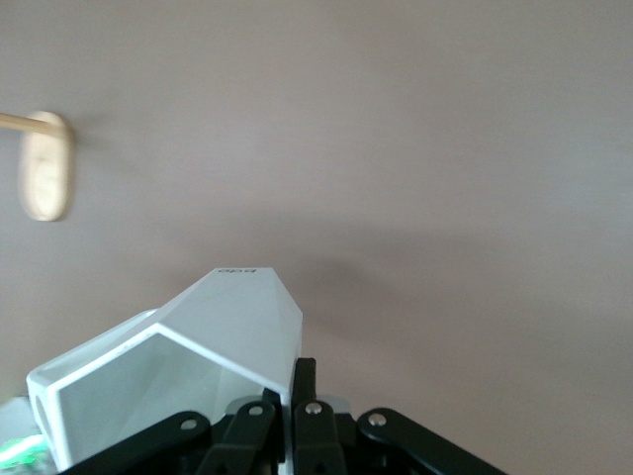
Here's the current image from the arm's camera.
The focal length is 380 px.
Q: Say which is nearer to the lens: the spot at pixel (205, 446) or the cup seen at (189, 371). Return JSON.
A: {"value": "spot at pixel (205, 446)"}
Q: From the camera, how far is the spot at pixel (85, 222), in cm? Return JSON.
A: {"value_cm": 74.8}
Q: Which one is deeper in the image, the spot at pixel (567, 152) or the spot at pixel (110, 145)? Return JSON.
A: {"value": "spot at pixel (110, 145)"}
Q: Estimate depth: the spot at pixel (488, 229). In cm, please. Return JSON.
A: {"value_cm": 41.1}
